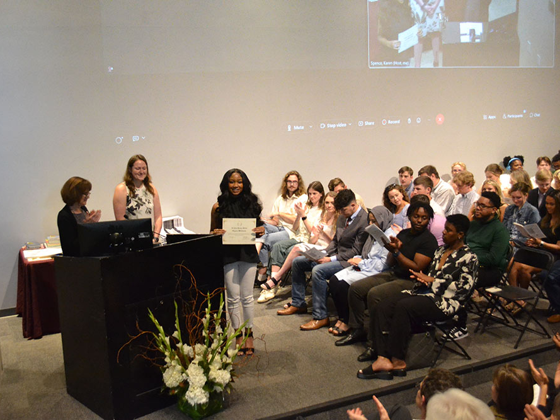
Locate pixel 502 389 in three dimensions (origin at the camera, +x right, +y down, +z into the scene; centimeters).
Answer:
(102, 82, 242)

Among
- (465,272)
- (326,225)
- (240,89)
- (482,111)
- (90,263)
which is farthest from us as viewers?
(482,111)

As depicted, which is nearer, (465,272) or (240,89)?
(465,272)

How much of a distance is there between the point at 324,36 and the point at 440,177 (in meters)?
2.69

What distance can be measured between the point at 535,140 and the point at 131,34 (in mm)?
6473

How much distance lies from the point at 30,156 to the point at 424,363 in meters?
4.21

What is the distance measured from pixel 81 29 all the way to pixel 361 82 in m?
3.57

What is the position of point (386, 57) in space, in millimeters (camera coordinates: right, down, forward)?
(1444, -2070, 7177)

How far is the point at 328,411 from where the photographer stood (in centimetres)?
325

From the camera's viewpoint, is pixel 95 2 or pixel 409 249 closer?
pixel 409 249

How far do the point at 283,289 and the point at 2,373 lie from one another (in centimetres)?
298

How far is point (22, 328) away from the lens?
15.5 feet

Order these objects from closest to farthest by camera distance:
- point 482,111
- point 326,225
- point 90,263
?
point 90,263
point 326,225
point 482,111

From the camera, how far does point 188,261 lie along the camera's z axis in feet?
10.9

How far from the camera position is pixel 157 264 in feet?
10.4

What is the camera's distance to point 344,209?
15.5ft

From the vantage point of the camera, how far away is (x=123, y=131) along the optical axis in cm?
574

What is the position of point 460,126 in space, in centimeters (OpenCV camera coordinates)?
(267, -124, 785)

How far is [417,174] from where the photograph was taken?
24.9 feet

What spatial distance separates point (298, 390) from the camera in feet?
11.6

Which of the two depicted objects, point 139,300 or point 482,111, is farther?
point 482,111

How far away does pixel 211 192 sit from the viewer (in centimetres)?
629

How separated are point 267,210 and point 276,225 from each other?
53cm
